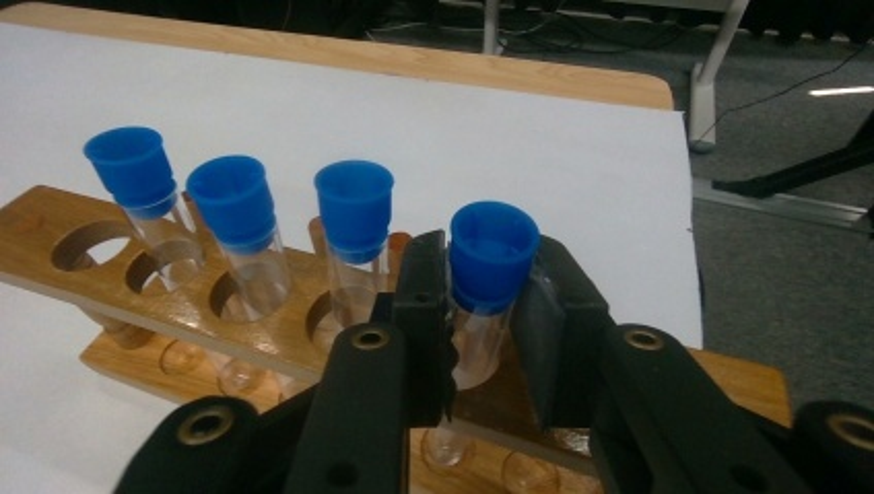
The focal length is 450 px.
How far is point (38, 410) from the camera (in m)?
0.193
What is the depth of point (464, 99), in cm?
35.2
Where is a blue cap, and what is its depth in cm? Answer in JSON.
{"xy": [495, 233], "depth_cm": 8.6}
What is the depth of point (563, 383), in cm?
7.6
